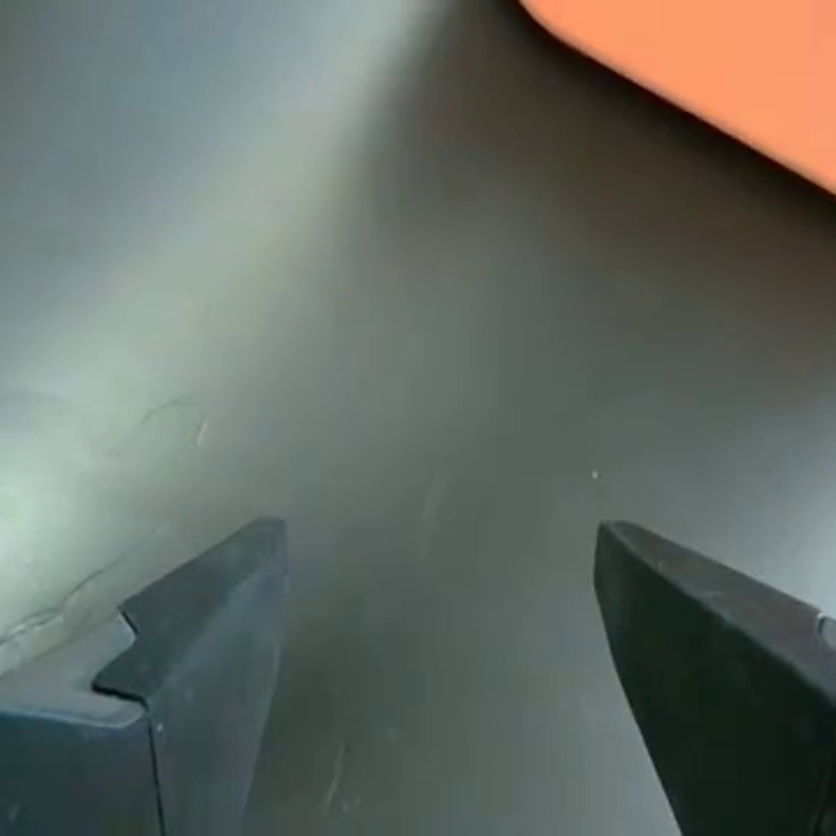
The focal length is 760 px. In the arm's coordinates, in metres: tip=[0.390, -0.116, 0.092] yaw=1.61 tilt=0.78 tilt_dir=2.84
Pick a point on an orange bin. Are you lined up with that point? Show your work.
Orange bin: at (830, 117)
Going straight down, the gripper lands at: (316, 620)
Offset right in the picture ~ 0.133 m
Offset up in the picture ~ 0.138 m
Picture right, in the arm's axes = (cos(yaw), sin(yaw)) = (cos(1.61), sin(1.61)) = (-0.039, 0.999)
Picture up, in the arm's axes = (-sin(yaw), cos(yaw)) = (-0.999, -0.039)
Move = offset right * picture right + offset up * picture up = 0.133 * (-0.039, 0.999) + 0.138 * (-0.999, -0.039) = (-0.143, 0.127) m
Goal = tip + move = (0.390, -0.116) + (-0.143, 0.127) = (0.247, 0.011) m
Distance to move = sqrt((-0.143)**2 + 0.127**2) = 0.191 m
Lined up (within 0.02 m)? 0.191 >= 0.02, so no
